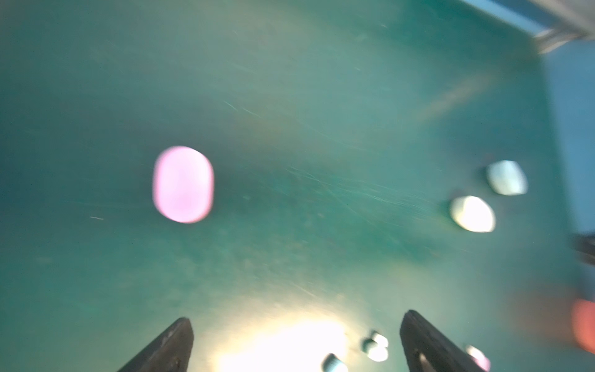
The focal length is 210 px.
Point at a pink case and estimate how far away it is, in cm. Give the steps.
Position in the image: (183, 185)
Endpoints: (181, 222), (185, 146)
Size in the image = sqrt((185 - 181)^2 + (222 - 146)^2) = 76 px
Real size: about 6.0 cm
Depth = focal length * real size / size in the image = 210 * 6.0 / 76 = 16.6 cm
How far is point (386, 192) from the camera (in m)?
0.281
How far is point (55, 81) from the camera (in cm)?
16.9
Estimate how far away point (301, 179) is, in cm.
23.8
